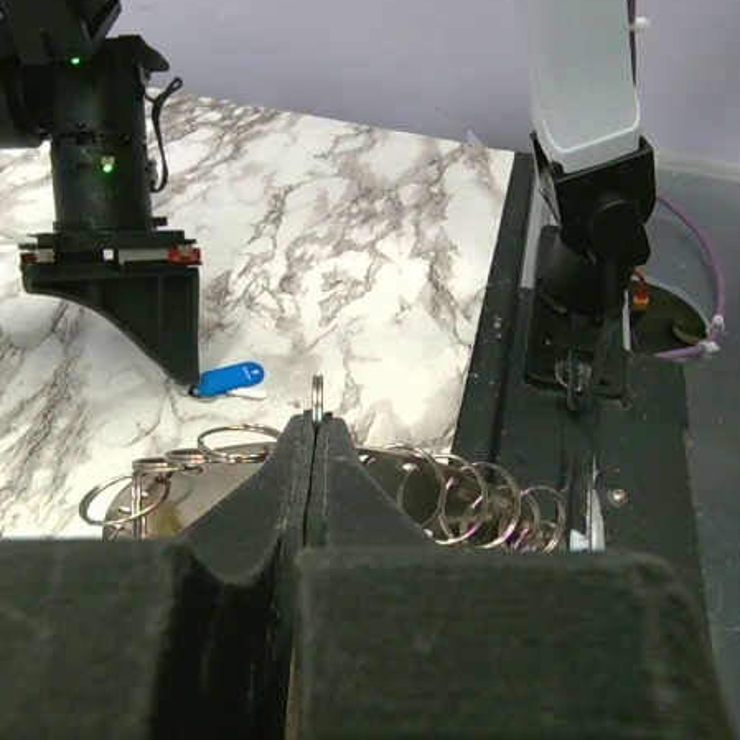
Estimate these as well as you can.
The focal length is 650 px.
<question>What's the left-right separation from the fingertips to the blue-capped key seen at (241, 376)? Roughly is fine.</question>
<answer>Approximately 7 cm to the left.</answer>
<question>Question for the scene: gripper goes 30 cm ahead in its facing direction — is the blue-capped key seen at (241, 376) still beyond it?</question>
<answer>no</answer>
